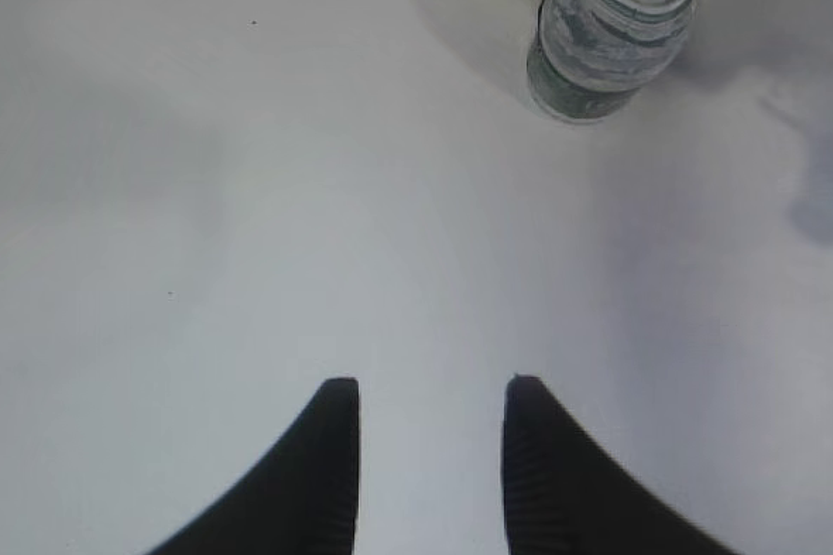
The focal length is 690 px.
the bottle seen at column 619, row 10 sideways distance from gripper: Right 6.8 cm
forward reach from the gripper tips to the bottle seen at column 619, row 10: 16.4 cm
wrist image vertical delta from the gripper's centerline to the bottle seen at column 619, row 10: Up 6.5 cm
